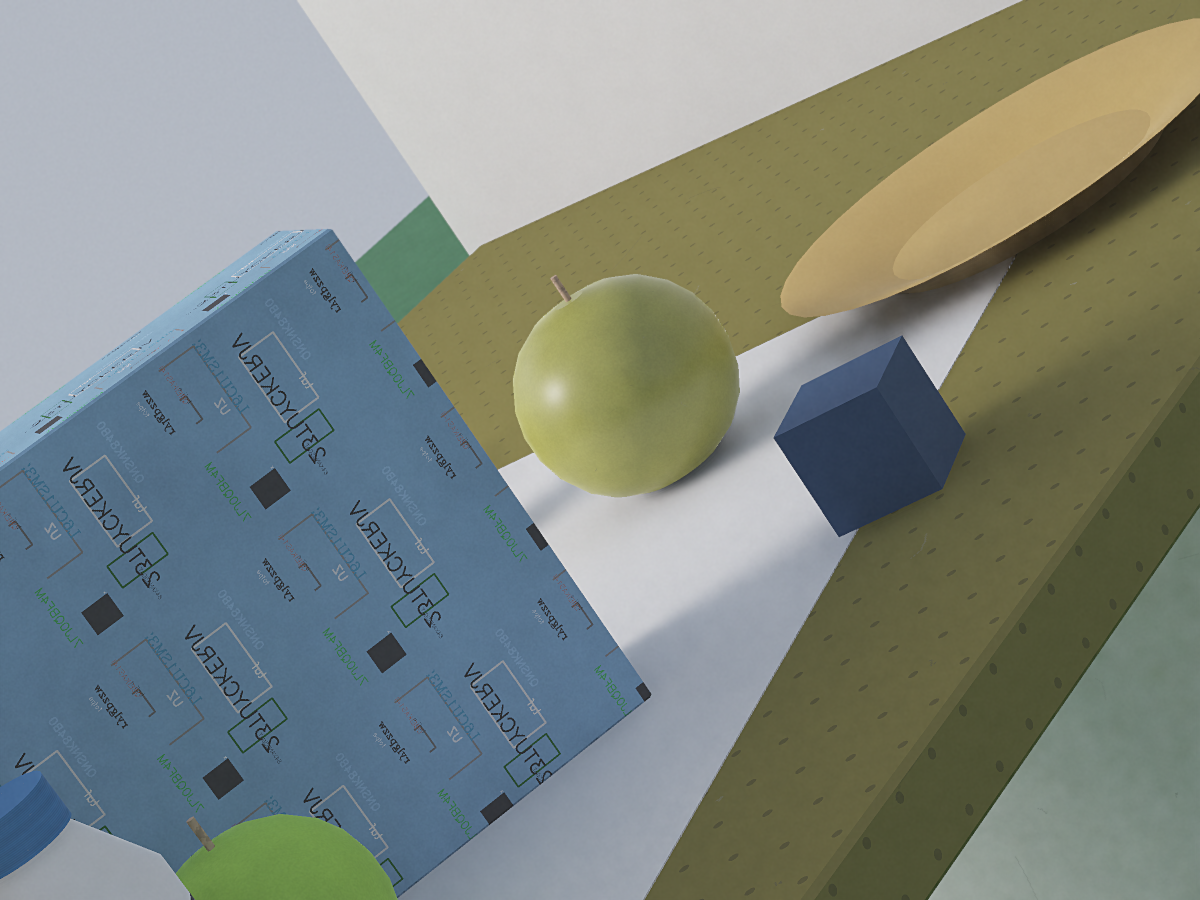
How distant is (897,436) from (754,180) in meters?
0.569

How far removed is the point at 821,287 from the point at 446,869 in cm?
35.8

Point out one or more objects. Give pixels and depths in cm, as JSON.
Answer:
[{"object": "cube", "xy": [870, 436], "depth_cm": 100.1}]

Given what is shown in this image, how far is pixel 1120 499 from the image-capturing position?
92.4 cm

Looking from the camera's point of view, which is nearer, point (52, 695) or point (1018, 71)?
point (52, 695)

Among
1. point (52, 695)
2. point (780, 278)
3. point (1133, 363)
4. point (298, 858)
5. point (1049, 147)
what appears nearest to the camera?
point (298, 858)

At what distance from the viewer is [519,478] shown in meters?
1.320

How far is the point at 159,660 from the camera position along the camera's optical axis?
0.941 metres

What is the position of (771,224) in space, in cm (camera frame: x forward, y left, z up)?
(145.2, -7.6, 10.0)

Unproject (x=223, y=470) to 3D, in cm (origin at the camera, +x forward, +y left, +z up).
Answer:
(94.5, 10.9, -0.6)

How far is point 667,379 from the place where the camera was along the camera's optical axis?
3.748ft

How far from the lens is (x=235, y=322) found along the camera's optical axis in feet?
3.096

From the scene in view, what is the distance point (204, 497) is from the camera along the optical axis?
943 millimetres

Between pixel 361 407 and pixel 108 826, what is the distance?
141 millimetres

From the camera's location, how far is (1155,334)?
101.2 cm

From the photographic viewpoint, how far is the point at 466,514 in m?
0.970

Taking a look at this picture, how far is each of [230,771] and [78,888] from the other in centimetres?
14.1
